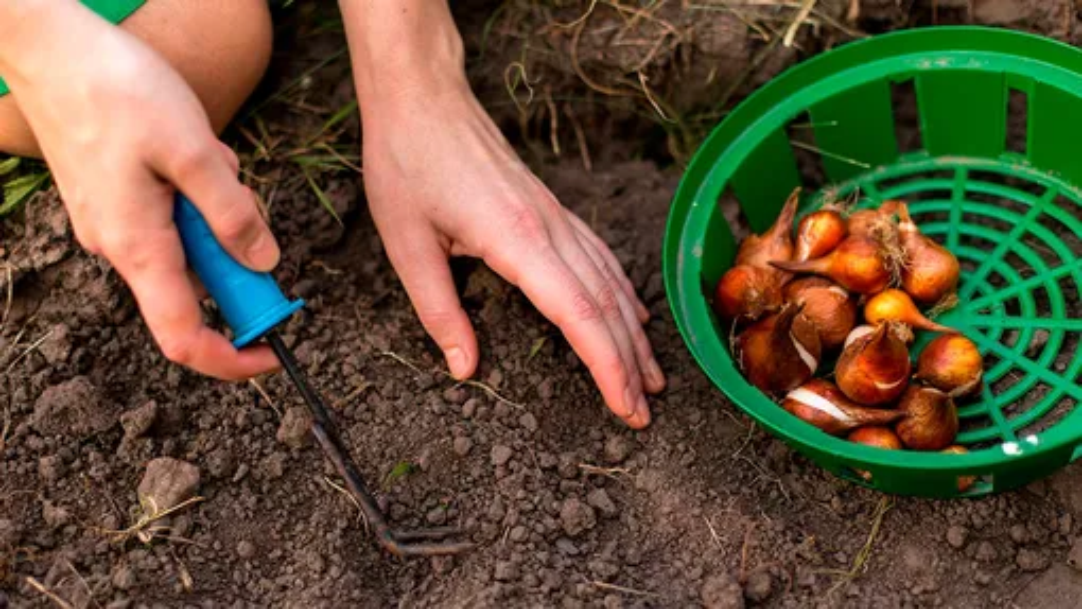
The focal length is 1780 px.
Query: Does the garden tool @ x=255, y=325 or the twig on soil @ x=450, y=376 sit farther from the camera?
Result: The twig on soil
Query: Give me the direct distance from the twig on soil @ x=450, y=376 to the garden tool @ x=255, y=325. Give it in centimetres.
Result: 17.6 centimetres
